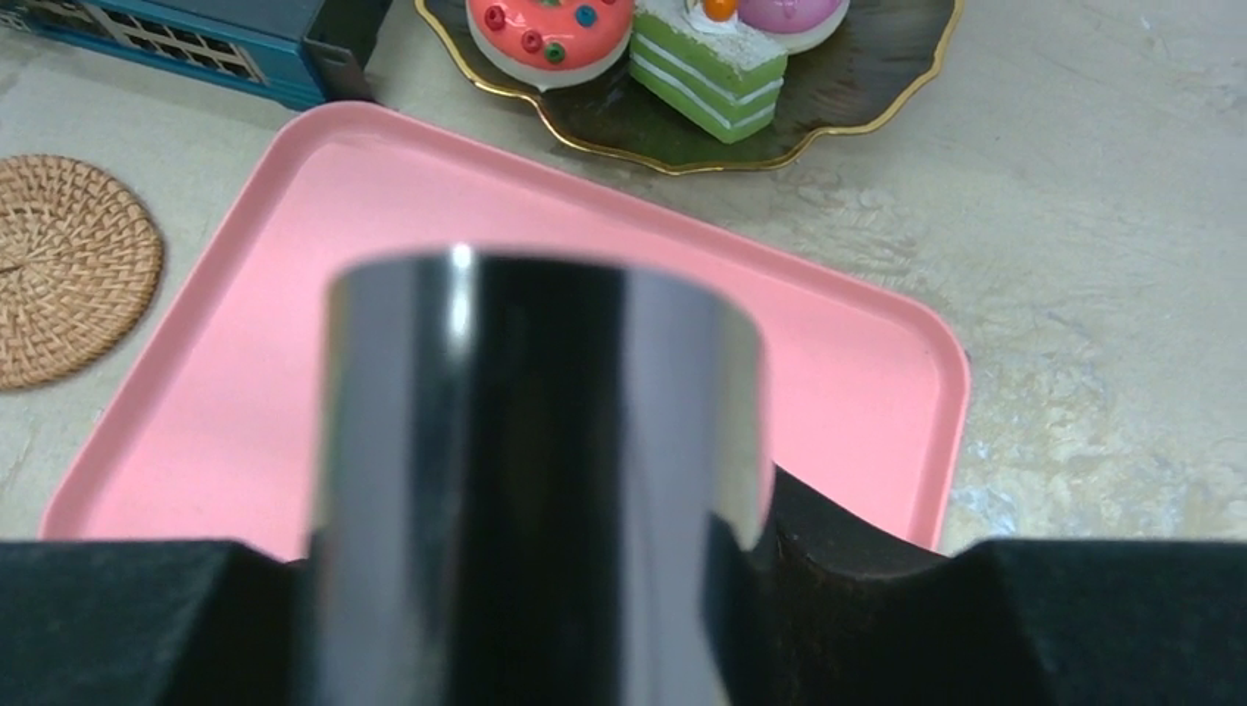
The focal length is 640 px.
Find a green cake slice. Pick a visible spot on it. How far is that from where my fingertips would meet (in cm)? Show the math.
Where the fingertips would meet: pixel (628, 429), depth ≈ 15.0 cm
Green cake slice: pixel (712, 72), depth ≈ 24.9 cm
Ahead = object depth − fingertip depth = 24.9 − 15.0 = 9.9 cm
Right of the fingertips ≈ 3.2 cm
Down from the fingertips ≈ -12.9 cm
Distance = √(ahead² + right² + down²) = √(9.9² + 3.2² + (-12.9)²) = 16.6 cm
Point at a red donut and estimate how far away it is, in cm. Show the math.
Position in the image: (552, 40)
Edges: (477, 45), (627, 45)
Size in the image = 627 − 477 = 150 px
True size ≈ 6.0 cm
Distance = focal length × true size ÷ size in the image = 640 × 6.0 ÷ 150 = 25.6 cm
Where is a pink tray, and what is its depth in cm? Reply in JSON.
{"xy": [369, 187], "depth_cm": 27.2}
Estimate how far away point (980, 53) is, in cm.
31.9
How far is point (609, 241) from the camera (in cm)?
27.2
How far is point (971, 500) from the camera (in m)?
0.258
